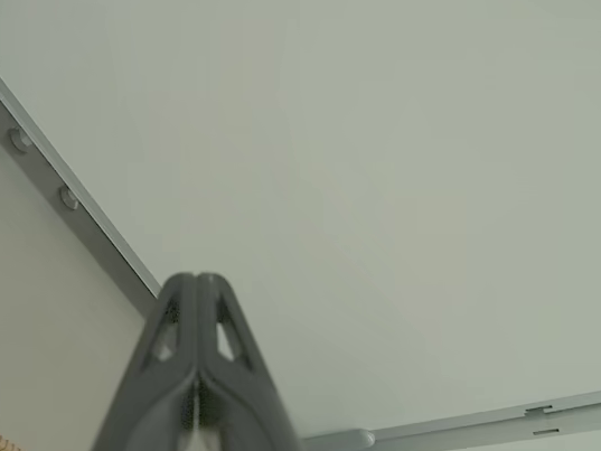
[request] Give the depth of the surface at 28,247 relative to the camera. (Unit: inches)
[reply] 25.6 inches, roughly.
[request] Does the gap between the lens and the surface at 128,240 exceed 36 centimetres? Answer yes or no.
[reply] yes
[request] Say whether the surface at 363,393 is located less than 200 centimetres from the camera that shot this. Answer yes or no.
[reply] yes
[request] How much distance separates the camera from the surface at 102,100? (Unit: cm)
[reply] 60.4 centimetres.
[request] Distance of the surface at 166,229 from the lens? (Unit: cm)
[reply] I'd say 70.5 centimetres.
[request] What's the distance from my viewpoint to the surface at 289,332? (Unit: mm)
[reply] Roughly 801 millimetres from the viewpoint.
